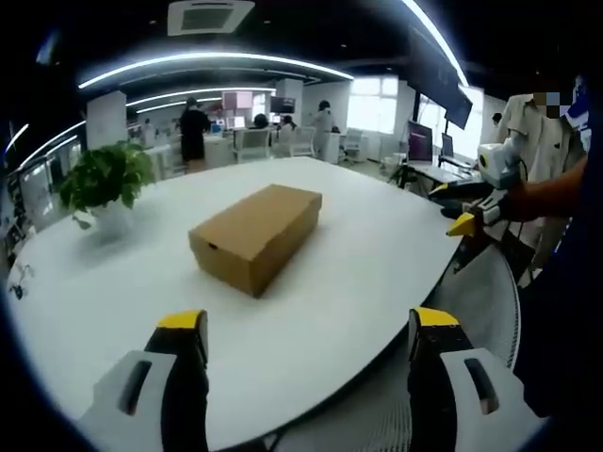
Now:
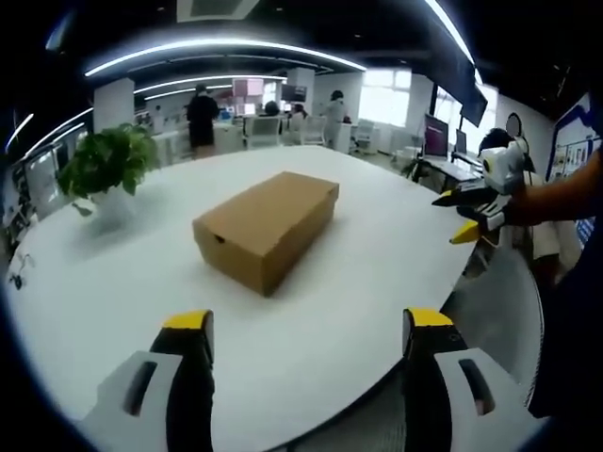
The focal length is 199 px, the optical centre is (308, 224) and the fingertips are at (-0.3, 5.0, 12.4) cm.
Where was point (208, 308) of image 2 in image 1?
[202, 308]
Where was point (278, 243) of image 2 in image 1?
[264, 248]
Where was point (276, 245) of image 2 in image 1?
[262, 250]
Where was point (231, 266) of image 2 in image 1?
[223, 271]
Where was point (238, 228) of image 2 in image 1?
[229, 236]
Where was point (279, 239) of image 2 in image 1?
[265, 245]
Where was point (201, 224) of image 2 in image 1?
[196, 234]
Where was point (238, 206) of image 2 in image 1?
[229, 217]
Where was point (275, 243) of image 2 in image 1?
[262, 248]
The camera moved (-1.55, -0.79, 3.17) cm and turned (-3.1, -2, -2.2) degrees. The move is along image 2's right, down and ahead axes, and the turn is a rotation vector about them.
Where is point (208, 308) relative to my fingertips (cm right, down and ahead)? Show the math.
In image 1: (202, 308)
Lens distortion: too large to triangulate
Depth by eye ≈ 25.8 cm
Right of the camera ≈ -15.3 cm
Down from the camera ≈ 12.9 cm
From the fingertips = (right, down, depth) - fingertips = (-15.3, 12.9, 25.8) - (-0.3, 5.0, 12.4) = (-15.0, 7.9, 13.4) cm
Between the fingers? no
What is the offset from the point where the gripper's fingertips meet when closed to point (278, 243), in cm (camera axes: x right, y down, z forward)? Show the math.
In image 1: (264, 248)
Lens distortion: small
Corrected for the turn = (264, 248) rotated by (3.1, 2, 2.2) degrees = (271, 235)
Parallax in y = 235 - 243 = -8 px, too small to triangulate
Depth by eye ≈ 26.9 cm
Right of the camera = (x - centre x) * depth / focal length = (278 - 308) * 26.9 / 199 = -4.1 cm
Down from the camera = (y - centre y) * depth / focal length = (243 - 224) * 26.9 / 199 = 2.6 cm
From the fingertips = (right, down, depth) - fingertips = (-4.1, 2.6, 26.9) - (-0.3, 5.0, 12.4) = (-3.8, -2.4, 14.5) cm
Between the fingers? no
